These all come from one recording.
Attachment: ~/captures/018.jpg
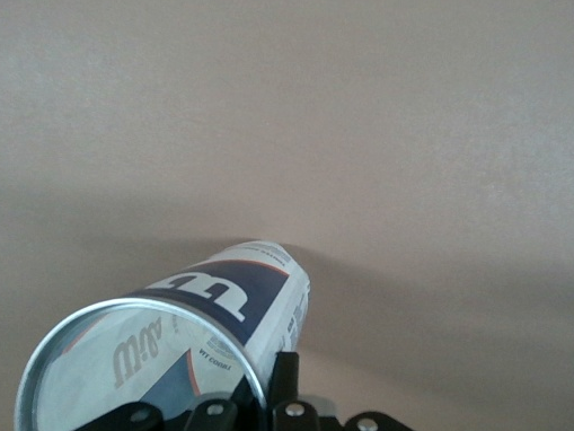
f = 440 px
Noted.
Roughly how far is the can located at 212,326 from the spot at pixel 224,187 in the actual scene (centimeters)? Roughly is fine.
21
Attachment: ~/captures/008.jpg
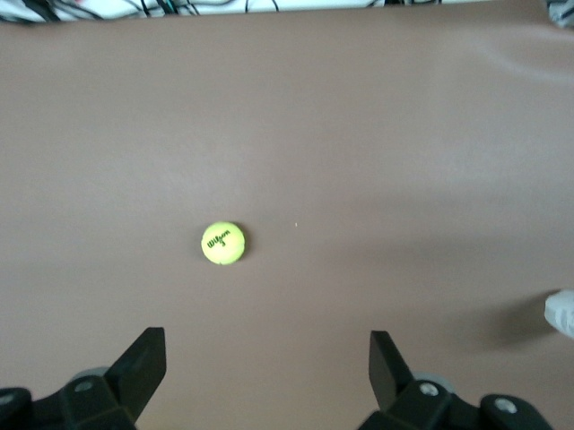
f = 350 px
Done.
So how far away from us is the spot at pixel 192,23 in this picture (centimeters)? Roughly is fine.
57
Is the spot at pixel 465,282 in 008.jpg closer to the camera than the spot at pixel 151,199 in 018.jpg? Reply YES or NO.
NO
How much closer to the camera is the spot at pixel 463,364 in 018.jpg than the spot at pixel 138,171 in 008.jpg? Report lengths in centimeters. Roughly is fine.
27
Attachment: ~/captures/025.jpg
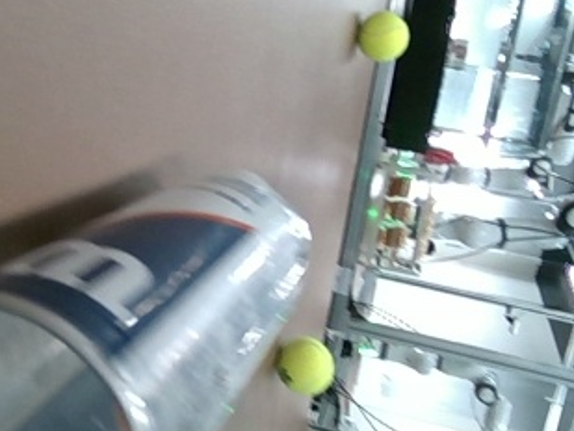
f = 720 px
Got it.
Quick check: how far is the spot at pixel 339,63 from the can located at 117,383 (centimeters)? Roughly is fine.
78
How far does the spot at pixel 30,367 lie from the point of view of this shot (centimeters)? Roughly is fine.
16
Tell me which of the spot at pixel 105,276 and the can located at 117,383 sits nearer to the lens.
can located at 117,383
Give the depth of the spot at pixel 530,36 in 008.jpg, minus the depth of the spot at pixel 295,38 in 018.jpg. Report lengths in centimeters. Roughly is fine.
24
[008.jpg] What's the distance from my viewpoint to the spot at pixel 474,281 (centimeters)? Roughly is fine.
60
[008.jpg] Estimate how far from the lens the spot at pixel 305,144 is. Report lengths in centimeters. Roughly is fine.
59
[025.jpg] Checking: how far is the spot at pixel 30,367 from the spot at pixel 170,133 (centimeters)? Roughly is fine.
18
